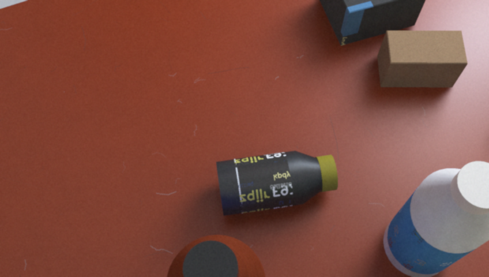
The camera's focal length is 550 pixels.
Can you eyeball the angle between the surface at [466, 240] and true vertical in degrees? ~28 deg
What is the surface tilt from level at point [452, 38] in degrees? ~0 deg
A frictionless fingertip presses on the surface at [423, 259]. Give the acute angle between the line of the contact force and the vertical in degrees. ~90 deg
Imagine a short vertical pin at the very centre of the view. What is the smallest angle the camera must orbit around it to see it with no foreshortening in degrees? ~65 deg
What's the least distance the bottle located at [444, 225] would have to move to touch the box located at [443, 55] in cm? ~12.3 cm
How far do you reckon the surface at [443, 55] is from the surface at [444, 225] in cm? ~19.5 cm
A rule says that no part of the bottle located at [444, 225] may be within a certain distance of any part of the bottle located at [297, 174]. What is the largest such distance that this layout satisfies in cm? ~5.1 cm
